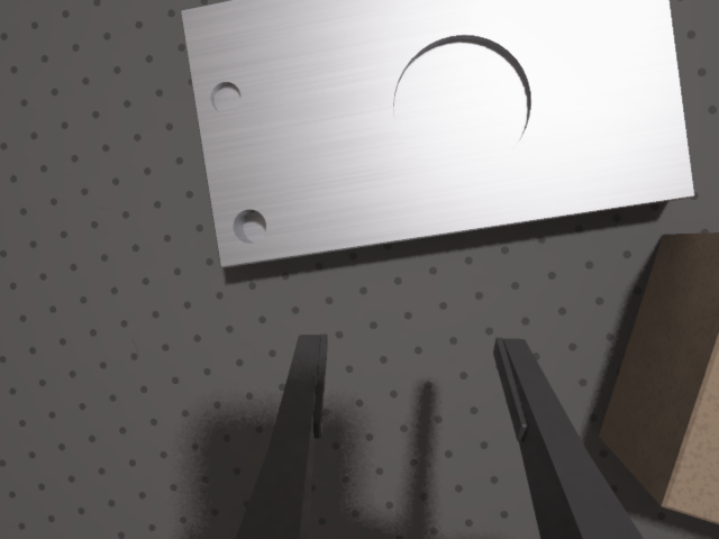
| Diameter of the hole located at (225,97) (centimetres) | 1 |
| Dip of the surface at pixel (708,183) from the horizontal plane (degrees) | 0 |
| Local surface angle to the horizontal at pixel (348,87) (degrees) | 0 |
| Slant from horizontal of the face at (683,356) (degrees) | 90 |
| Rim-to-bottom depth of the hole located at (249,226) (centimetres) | 1 |
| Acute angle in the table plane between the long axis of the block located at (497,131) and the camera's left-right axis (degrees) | 9 |
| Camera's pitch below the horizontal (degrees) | 83 |
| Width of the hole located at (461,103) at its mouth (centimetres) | 4 |
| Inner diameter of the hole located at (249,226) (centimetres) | 1 |
